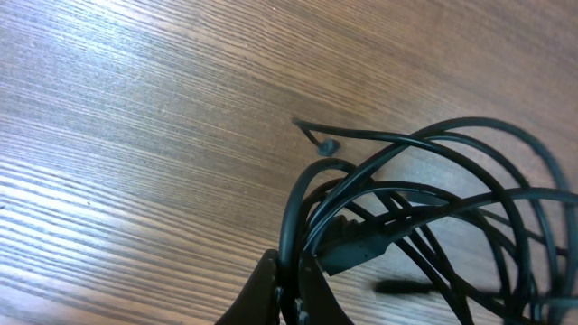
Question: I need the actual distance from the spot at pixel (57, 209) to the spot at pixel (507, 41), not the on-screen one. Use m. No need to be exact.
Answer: Roughly 0.39 metres in a straight line.

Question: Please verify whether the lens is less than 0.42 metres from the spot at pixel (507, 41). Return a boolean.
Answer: True

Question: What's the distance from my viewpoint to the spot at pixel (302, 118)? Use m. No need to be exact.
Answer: Roughly 0.23 metres.

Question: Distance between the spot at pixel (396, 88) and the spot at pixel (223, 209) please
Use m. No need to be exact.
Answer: That's roughly 0.17 metres.

